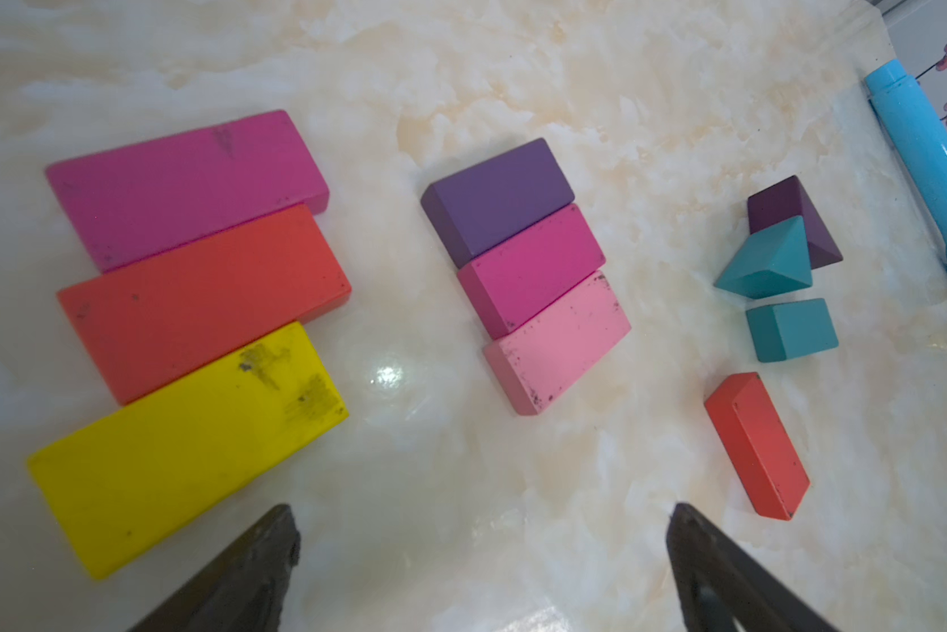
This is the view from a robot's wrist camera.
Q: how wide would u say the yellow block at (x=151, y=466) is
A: 1.1 inches
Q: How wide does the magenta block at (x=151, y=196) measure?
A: 1.1 inches
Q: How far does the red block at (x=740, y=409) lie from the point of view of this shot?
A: 7.1 inches
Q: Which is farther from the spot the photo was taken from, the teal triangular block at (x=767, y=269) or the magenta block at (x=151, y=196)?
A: the teal triangular block
